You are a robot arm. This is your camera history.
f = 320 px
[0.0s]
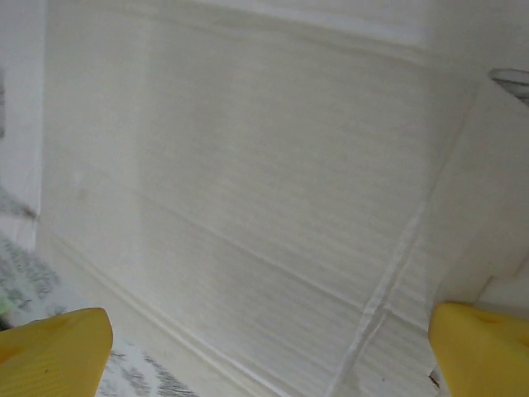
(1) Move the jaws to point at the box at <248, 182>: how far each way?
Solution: 0.8 cm to the left, then 2.7 cm up.
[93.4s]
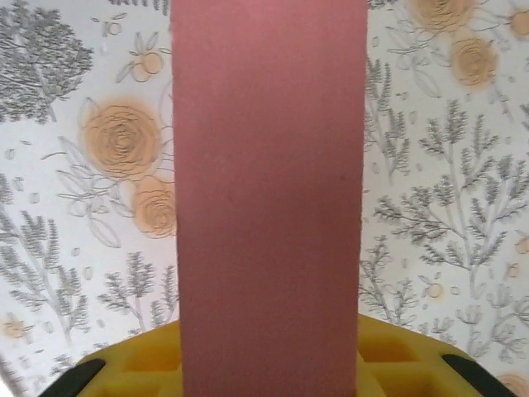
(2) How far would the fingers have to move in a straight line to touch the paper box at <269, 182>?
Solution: Roughly 5.7 cm.
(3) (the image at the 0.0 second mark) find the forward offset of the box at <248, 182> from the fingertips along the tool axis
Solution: Roughly 4.1 cm.
